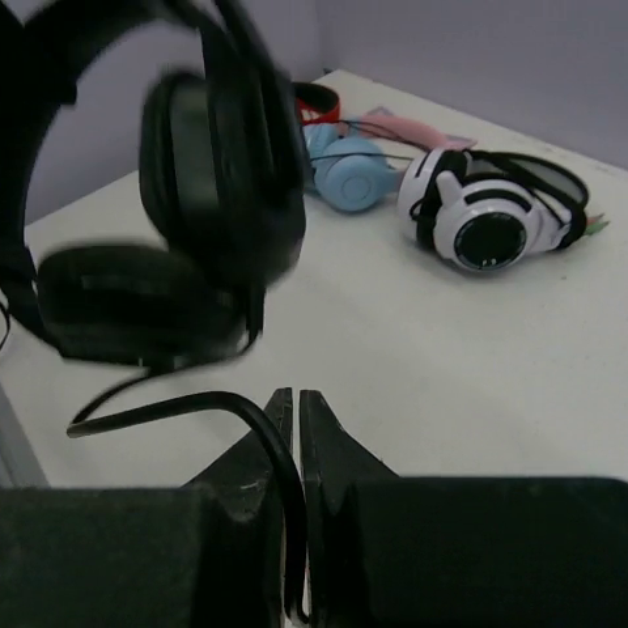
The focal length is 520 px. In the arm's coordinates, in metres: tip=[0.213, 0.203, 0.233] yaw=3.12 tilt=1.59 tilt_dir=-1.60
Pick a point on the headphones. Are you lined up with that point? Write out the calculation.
Headphones: pixel (223, 143)
Spot straight below the gripper: (354, 617)
Offset right in the image ≈ -0.020 m
Offset up in the image ≈ 0.088 m
Image right, in the arm's axes = (cos(yaw), sin(yaw)) = (cos(3.12), sin(3.12)) = (-1.000, 0.022)
Image up, in the arm's axes = (-sin(yaw), cos(yaw)) = (-0.022, -1.000)
Move = offset right × image right + offset up × image up = -0.020 × (-1.000, 0.022) + 0.088 × (-0.022, -1.000) = (0.018, -0.088) m
Goal = tip + move = (0.213, 0.203) + (0.018, -0.088) = (0.231, 0.115) m
Distance to move = √(0.018² + (-0.088)²) = 0.090 m
Lined up (within 0.02 m)? 0.090 ≥ 0.02, so no
